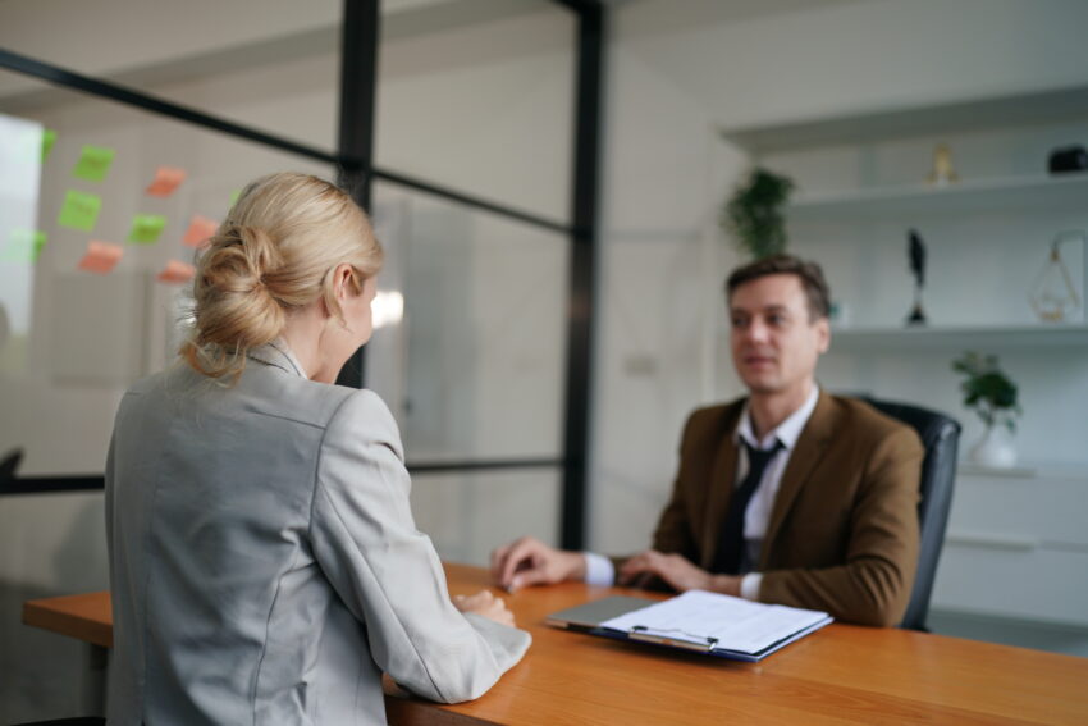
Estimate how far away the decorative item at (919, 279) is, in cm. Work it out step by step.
Opposite edges: (916, 230), (916, 325)
Real size ≈ 31.5 cm
Apparent size = 325 - 230 = 95 px
Focal length ≈ 1060 px
Depth = focal length × real size / apparent size = 1060 × 31.5 / 95 = 351.5 cm
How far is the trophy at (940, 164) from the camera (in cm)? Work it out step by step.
Opposite edges: (942, 143), (942, 185)
Real size ≈ 13.6 cm
Apparent size = 185 - 143 = 42 px
Depth = focal length × real size / apparent size = 1060 × 13.6 / 42 = 343.2 cm
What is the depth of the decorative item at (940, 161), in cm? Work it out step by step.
Opposite edges: (941, 142), (941, 185)
Real size ≈ 13.8 cm
Apparent size = 185 - 142 = 43 px
Depth = focal length × real size / apparent size = 1060 × 13.8 / 43 = 340.2 cm
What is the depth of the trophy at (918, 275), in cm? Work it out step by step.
Opposite edges: (917, 230), (916, 325)
Real size ≈ 31.3 cm
Apparent size = √((917 - 916)² + (325 - 230)²) = 95 px
Depth = focal length × real size / apparent size = 1060 × 31.3 / 95 = 349.2 cm
